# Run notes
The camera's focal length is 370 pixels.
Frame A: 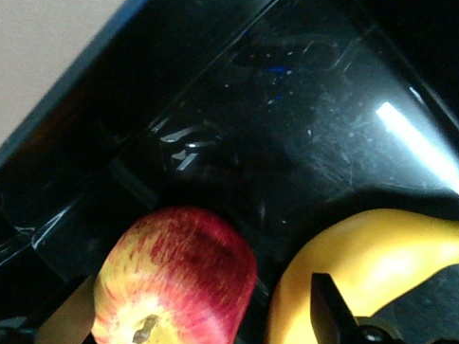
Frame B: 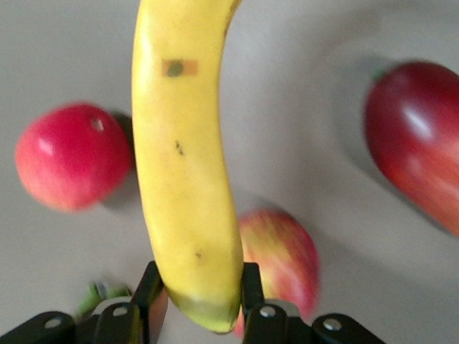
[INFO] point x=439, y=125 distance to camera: 17 cm.
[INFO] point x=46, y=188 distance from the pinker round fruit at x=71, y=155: 3 cm.
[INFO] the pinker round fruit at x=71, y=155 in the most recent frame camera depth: 24 cm.
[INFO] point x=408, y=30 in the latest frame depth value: 22 cm.
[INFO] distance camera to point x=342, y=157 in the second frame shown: 24 cm.
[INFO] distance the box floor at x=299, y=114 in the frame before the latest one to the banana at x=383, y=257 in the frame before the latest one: 7 cm.
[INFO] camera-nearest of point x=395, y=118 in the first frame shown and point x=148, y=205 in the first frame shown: Point x=395, y=118 in the first frame shown.
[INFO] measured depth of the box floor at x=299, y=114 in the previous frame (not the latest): 17 cm.
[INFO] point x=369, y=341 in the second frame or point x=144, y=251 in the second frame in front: Point x=369, y=341 in the second frame.
